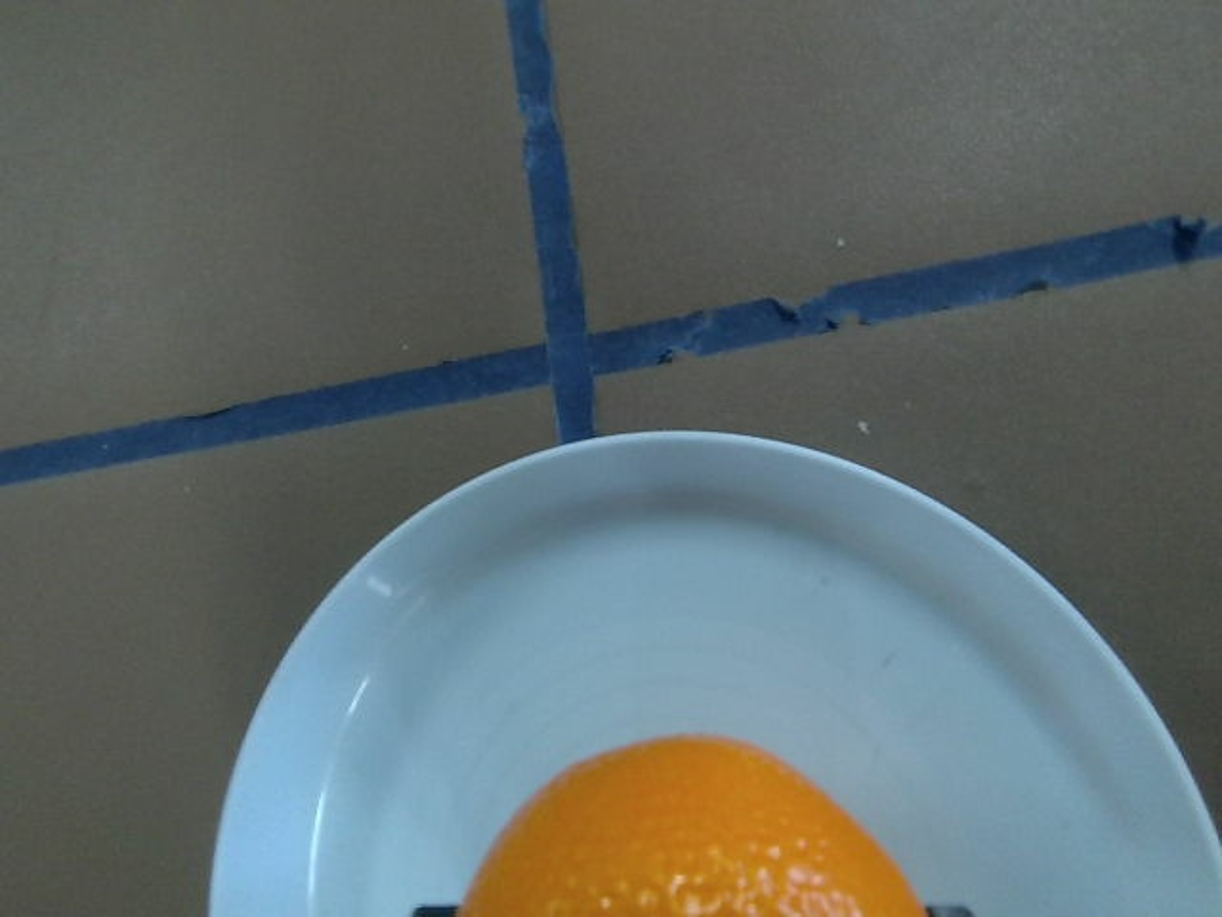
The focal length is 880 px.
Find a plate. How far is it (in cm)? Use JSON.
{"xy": [575, 633], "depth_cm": 18.6}
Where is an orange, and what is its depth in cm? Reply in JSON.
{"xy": [688, 831], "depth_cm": 12.8}
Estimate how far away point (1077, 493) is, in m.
0.169
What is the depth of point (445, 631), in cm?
19.1
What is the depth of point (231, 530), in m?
0.216
